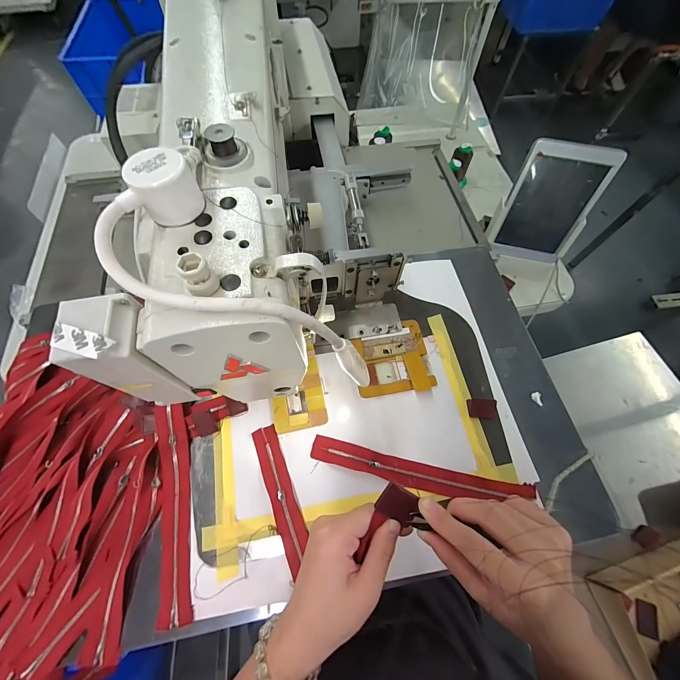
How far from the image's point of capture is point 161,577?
33.4 cm

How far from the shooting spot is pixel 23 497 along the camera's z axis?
0.36m

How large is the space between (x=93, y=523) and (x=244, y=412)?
0.20 metres

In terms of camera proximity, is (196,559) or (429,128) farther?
(429,128)

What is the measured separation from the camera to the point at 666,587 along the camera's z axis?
56.4 cm

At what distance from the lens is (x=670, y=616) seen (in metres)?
0.54

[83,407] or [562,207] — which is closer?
[83,407]

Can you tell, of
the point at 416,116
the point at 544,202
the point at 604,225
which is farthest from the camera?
the point at 604,225

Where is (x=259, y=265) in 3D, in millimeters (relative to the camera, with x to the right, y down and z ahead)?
(-55, -51, 201)

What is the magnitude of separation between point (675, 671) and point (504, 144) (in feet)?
9.09

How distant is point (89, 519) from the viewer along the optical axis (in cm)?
35.0

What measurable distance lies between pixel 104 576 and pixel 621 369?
107.0cm

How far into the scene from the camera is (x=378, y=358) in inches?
17.37

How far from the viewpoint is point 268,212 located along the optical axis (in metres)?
0.23

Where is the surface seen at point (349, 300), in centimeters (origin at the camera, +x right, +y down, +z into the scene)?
(1.5, -6.3, 47.2)

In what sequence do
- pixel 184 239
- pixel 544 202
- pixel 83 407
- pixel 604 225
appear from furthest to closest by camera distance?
pixel 604 225
pixel 544 202
pixel 83 407
pixel 184 239

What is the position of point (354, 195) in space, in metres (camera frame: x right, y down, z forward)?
(0.022, -0.221, 0.453)

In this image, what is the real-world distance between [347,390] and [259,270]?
0.26 m

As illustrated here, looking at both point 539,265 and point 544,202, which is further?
point 539,265

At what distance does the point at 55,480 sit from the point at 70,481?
0.03m

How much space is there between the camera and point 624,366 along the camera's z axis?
74.6 centimetres

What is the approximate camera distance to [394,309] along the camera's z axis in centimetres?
47.1

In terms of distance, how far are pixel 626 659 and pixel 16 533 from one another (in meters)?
0.94
